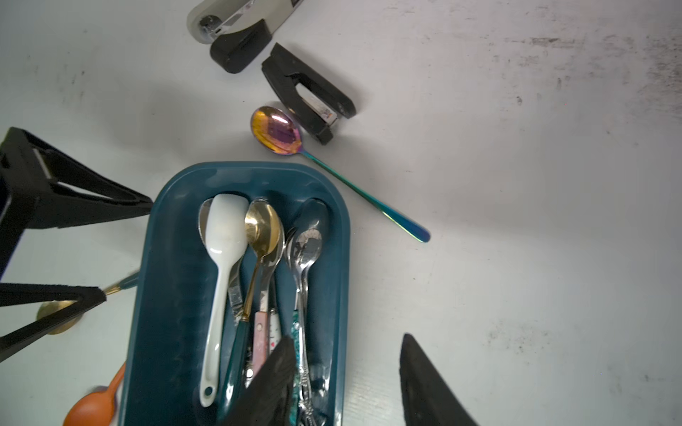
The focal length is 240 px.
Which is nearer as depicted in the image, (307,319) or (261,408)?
(261,408)

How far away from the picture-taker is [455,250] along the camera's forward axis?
22.3 centimetres

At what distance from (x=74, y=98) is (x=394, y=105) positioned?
1.266ft

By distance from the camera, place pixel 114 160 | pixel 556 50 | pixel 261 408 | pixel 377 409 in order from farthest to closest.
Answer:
pixel 114 160
pixel 556 50
pixel 377 409
pixel 261 408

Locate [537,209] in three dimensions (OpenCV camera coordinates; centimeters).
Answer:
(18.2, -0.2, 22.0)

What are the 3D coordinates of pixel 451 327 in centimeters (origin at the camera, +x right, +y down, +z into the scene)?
(10.0, 9.7, 21.5)

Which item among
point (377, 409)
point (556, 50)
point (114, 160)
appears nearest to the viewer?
point (377, 409)

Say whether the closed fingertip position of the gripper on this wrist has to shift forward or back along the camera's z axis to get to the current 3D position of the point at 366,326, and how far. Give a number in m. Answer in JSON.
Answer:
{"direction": "forward", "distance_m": 0.128}

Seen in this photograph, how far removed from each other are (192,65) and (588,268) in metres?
0.448

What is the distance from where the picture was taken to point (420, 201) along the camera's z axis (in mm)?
232

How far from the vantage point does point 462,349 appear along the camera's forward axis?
212 millimetres

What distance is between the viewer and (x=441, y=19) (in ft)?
0.840

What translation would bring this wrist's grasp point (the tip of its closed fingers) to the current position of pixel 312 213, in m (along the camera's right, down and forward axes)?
(-0.026, -0.050, 0.130)

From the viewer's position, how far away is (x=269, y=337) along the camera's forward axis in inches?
8.83

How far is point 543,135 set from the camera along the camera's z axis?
0.229m

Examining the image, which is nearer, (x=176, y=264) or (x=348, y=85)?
(x=176, y=264)

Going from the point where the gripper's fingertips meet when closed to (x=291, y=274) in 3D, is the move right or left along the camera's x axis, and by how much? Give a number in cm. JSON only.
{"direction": "left", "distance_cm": 4.8}

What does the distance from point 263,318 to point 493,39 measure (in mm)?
348

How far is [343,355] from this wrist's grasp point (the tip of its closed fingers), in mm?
85

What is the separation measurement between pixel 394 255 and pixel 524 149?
0.512ft

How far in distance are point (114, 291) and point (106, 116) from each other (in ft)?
0.624

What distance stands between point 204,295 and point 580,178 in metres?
0.375

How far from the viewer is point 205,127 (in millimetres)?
268

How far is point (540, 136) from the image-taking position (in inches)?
9.00

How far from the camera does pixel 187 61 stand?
0.281 meters

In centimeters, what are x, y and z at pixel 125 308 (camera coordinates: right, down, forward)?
(-22.7, 9.5, 25.2)

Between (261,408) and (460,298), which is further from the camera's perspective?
(460,298)
